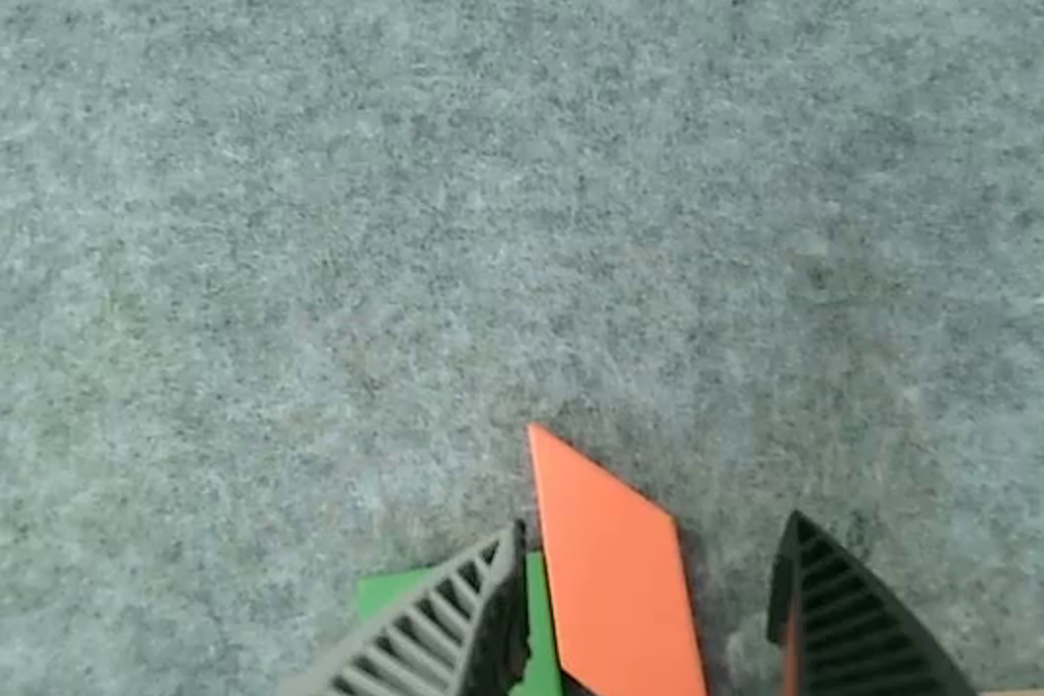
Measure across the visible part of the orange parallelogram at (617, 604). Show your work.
True size ≈ 2.6 cm
Endpoints: (553, 616), (691, 591)
Size in the image = √((691 − 553)² + (616 − 591)²) = 140 px
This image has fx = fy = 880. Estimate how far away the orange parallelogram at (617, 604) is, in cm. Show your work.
Distance from the camera = focal length × true size / size in the image = 880 × 2.6 / 140 = 16.3 cm
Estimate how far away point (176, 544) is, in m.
0.174
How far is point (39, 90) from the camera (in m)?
0.201
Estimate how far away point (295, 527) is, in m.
0.176
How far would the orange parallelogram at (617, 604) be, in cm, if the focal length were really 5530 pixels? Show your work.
Distance from the camera = focal length × true size / size in the image = 5530 × 2.6 / 140 = 102.7 cm
